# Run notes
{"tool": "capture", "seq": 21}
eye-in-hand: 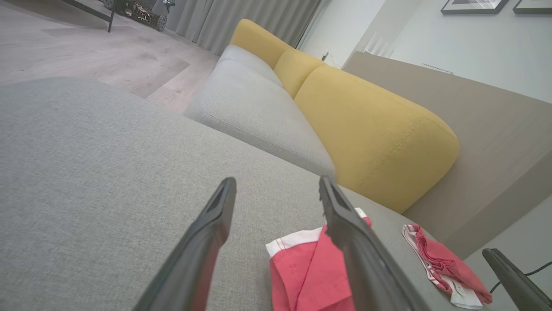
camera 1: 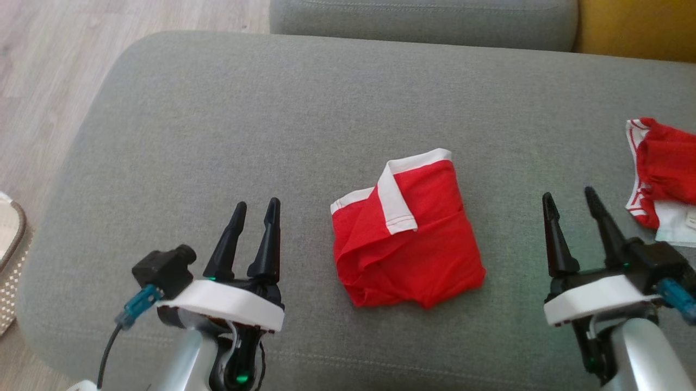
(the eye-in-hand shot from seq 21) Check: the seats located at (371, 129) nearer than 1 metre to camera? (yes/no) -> Yes
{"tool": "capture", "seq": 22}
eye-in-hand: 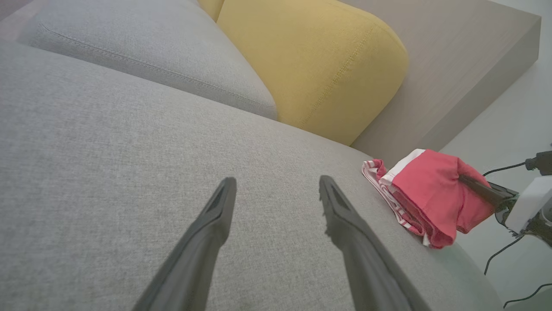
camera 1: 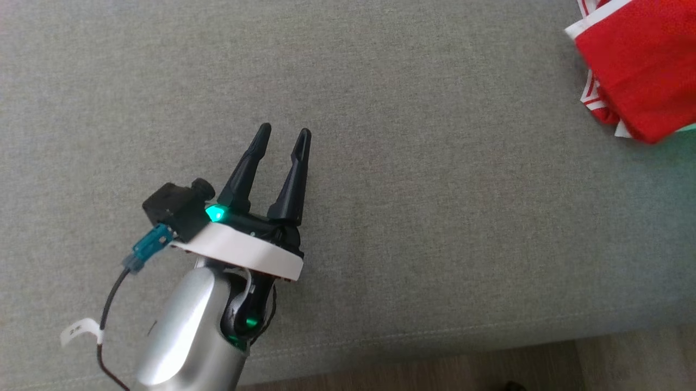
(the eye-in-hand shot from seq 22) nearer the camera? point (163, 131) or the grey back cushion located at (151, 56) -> Point (163, 131) is nearer.
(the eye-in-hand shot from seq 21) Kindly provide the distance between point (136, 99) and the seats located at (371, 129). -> 0.737 metres
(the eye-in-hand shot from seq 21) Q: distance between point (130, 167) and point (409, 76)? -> approx 1.362 metres
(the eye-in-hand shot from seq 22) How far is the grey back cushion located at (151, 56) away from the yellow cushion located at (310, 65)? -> My estimate is 0.417 metres.
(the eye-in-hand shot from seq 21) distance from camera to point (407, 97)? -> Approximately 1.094 metres.
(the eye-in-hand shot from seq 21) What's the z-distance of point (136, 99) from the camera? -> Roughly 0.398 metres from the viewpoint.
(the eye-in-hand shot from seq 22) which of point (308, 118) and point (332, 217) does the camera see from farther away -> Point (308, 118) is the farther one.
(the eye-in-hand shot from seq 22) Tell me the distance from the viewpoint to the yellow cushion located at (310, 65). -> It's 0.620 metres away.
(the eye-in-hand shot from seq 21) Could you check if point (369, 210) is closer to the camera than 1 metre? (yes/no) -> Yes
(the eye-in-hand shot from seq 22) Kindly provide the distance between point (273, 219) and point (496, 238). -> Close to 0.858 metres.
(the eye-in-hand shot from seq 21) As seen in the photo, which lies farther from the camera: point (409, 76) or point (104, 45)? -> The more distant is point (104, 45).
